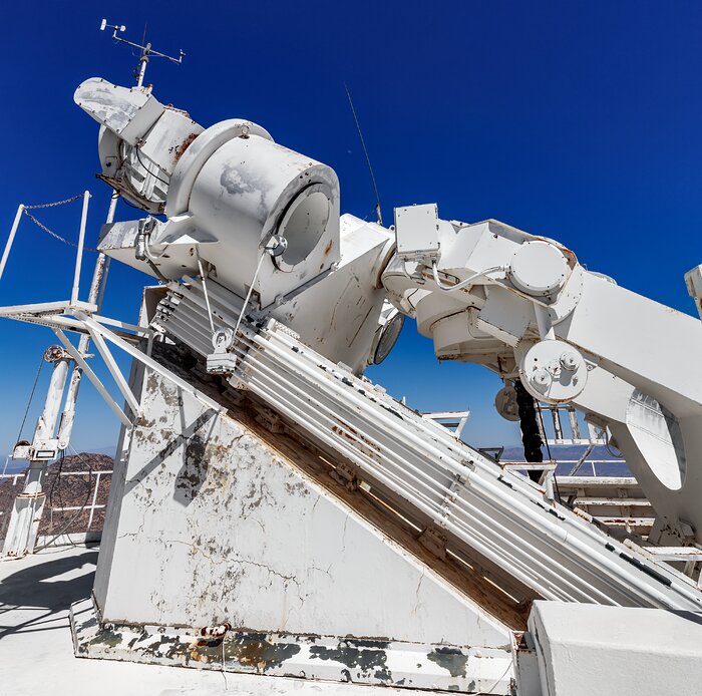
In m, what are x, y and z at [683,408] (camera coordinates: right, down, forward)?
(3.05, 0.56, 3.85)

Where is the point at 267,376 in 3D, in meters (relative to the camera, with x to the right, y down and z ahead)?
(-0.88, 0.30, 4.39)

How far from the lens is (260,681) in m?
3.31

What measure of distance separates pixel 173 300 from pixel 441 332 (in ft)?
13.2

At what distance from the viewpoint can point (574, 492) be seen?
1027cm

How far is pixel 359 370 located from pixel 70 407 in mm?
6639

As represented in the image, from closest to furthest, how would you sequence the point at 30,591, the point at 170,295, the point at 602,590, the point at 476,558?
1. the point at 602,590
2. the point at 476,558
3. the point at 170,295
4. the point at 30,591

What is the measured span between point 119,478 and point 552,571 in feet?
14.7

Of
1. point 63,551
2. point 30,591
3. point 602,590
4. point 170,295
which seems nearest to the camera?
point 602,590

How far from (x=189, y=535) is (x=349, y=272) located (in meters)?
3.77

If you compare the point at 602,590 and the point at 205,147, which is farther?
the point at 205,147

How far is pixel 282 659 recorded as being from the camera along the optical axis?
3426 millimetres

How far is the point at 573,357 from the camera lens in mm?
3742

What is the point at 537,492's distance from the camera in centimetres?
362

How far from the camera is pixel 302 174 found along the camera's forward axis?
171 inches

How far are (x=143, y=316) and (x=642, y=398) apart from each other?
20.1 feet

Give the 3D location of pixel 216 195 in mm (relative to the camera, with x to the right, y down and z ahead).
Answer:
(-1420, -1611, 4422)

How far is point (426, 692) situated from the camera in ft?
10.2

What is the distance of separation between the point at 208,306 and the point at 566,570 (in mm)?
4111

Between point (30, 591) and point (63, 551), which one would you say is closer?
point (30, 591)

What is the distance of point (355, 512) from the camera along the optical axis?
12.3 feet

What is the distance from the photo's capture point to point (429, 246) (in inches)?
177

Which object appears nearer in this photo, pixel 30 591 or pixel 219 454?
pixel 219 454
